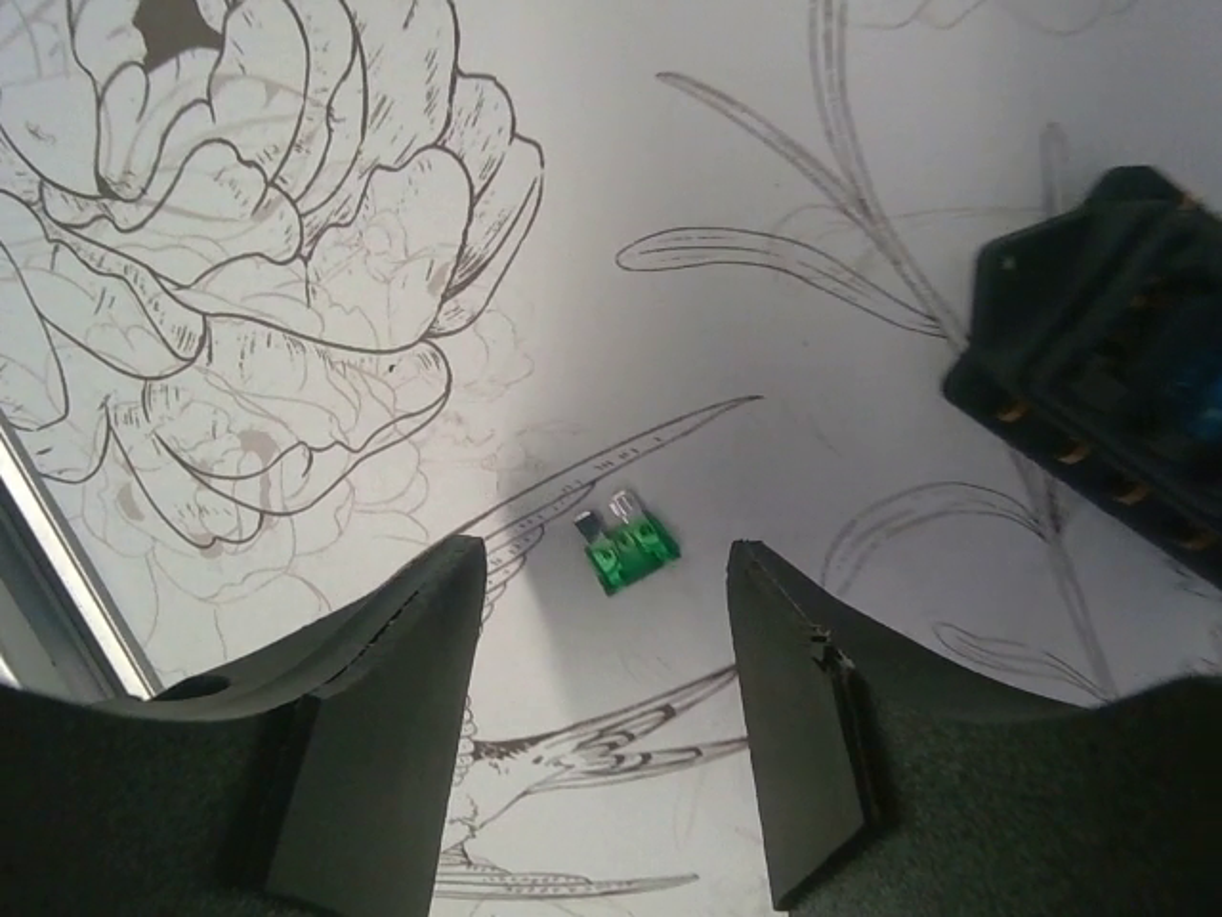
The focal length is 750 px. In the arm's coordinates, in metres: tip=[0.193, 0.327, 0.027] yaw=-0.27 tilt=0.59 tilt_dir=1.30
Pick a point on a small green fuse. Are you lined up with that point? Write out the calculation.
Small green fuse: pixel (625, 553)
Going straight down, the gripper lands at: (591, 523)
Offset right in the image ≈ 0.007 m
Offset up in the image ≈ -0.006 m
Image right, in the arm's axes = (cos(yaw), sin(yaw)) = (cos(-0.27), sin(-0.27)) = (0.964, -0.267)
Image up, in the arm's axes = (-sin(yaw), cos(yaw)) = (0.267, 0.964)
Move = offset right * image right + offset up * image up = 0.007 * (0.964, -0.267) + (-0.006) * (0.267, 0.964) = (0.005, -0.008) m
New position = tip + move = (0.193, 0.327) + (0.005, -0.008) = (0.198, 0.319) m
Length of the move = sqrt(0.005^2 + (-0.008)^2) = 0.009 m
Lined up (within 0.02 m)? 0.009 < 0.02, so yes
